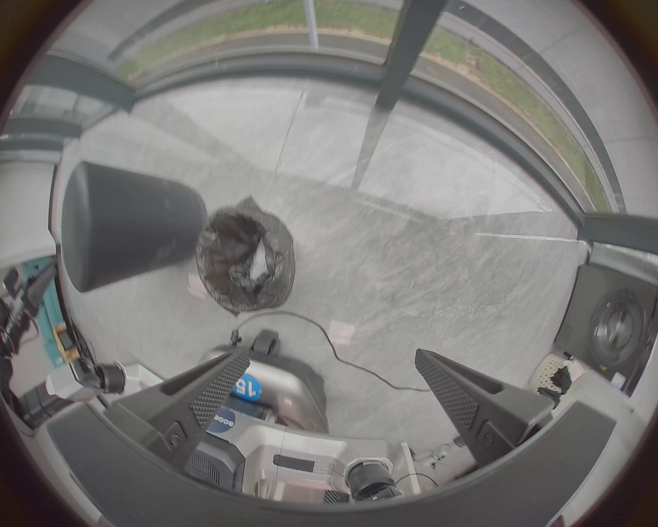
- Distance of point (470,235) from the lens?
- Approx. 53.8cm
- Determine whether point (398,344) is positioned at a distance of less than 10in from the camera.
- No
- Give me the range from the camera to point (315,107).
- Approx. 48.9cm
